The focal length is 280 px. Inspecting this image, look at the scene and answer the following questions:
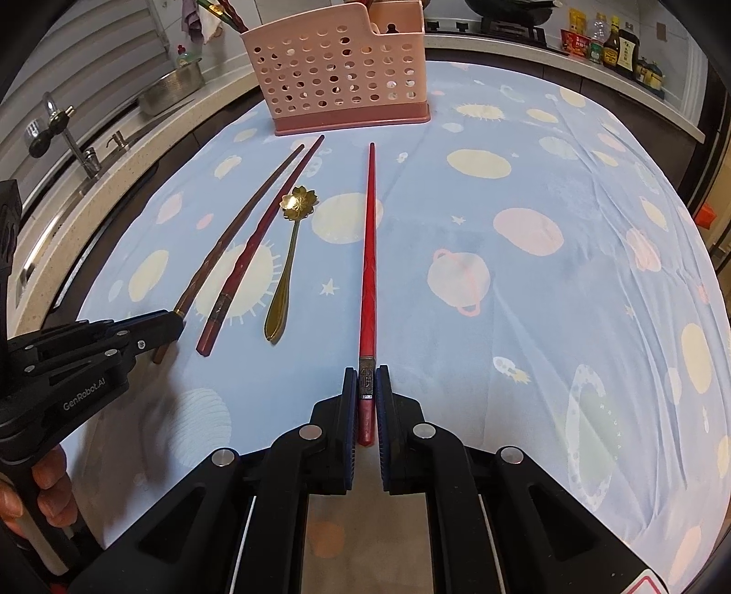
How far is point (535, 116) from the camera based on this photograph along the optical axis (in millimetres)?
250

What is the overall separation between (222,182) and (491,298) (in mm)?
270

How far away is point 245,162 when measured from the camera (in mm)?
257

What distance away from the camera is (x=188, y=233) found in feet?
0.69

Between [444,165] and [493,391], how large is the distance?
17.5cm

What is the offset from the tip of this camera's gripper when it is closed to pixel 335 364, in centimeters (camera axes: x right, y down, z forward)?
(-1.6, -0.9, 0.3)

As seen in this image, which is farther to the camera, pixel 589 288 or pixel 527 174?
pixel 527 174

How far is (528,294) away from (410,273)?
6.7 cm

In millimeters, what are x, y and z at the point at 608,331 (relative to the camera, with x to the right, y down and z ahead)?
(134, 13, 115)

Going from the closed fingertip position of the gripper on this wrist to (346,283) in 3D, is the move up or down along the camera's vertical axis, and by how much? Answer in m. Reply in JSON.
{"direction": "up", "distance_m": 0.049}

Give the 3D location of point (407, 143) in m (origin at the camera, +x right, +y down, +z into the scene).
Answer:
(0.037, -0.149, 0.226)

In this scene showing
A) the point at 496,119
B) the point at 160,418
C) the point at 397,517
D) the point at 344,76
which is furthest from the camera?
the point at 496,119

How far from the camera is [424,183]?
0.19m

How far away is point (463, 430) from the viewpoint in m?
0.11

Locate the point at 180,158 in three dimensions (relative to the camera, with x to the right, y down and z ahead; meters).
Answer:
(-0.339, -0.270, 0.377)

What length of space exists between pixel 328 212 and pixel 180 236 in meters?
0.14

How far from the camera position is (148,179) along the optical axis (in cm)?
32.3

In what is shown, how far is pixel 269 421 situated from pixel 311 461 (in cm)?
6.4

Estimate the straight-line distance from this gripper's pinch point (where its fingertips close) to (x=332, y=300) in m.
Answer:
0.05

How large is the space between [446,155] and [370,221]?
0.345 feet

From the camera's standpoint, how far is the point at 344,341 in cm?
13.8

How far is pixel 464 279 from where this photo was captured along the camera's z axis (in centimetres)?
14.6

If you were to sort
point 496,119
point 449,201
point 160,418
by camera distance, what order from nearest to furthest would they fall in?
point 160,418
point 449,201
point 496,119

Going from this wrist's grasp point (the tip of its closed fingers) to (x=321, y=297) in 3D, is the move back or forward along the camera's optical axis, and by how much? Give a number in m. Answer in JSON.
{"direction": "forward", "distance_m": 0.024}

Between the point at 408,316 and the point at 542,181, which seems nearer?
the point at 408,316

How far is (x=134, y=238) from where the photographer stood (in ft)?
0.77

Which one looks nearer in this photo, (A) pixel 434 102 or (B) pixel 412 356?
(B) pixel 412 356
